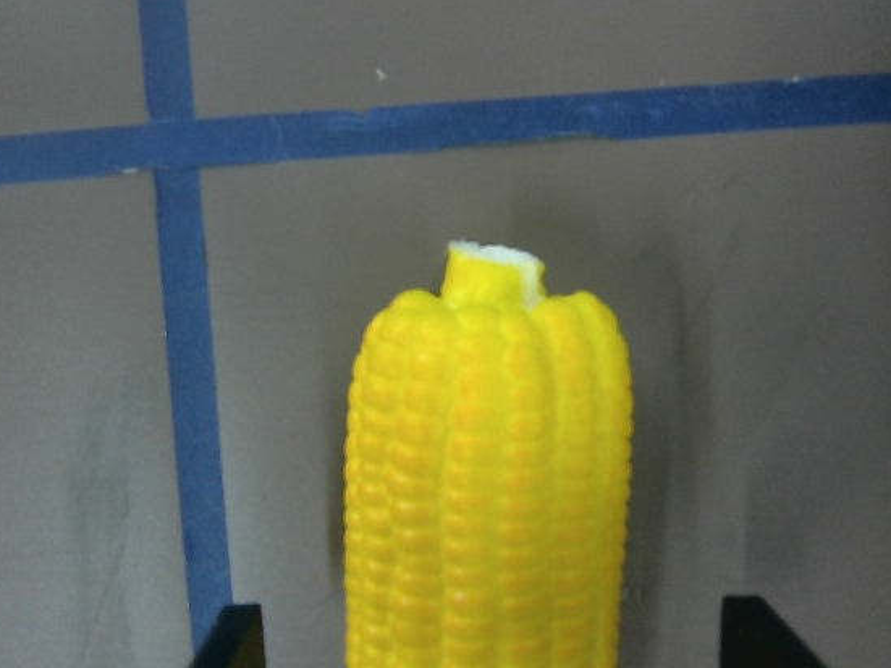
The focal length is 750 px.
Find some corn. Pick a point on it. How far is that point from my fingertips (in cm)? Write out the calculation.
Where the fingertips would meet: at (487, 617), depth ≈ 16.0 cm
Corn: at (490, 424), depth ≈ 11.6 cm
Ahead = object depth - fingertip depth = 11.6 - 16.0 = -4.4 cm
Right of the fingertips ≈ -0.3 cm
Down from the fingertips ≈ -4.6 cm
Total distance = √(ahead² + right² + down²) = √((-4.4)² + (-0.3)² + (-4.6)²) = 6.4 cm
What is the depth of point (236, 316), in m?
0.160
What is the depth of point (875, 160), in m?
0.153
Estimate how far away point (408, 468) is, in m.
0.118
